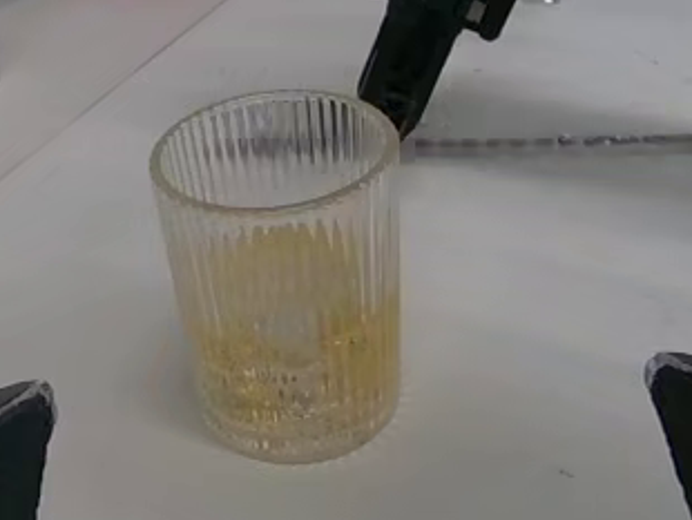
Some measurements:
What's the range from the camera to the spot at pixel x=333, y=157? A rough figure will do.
27 centimetres
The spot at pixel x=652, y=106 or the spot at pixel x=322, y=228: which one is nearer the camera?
The spot at pixel x=322, y=228
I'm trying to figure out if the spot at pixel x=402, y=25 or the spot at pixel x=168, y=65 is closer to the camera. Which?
The spot at pixel x=402, y=25
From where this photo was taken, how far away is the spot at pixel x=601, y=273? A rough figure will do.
34 centimetres
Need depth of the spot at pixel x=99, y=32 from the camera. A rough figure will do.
56 centimetres
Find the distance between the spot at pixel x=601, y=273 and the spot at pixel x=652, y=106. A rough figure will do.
14 centimetres
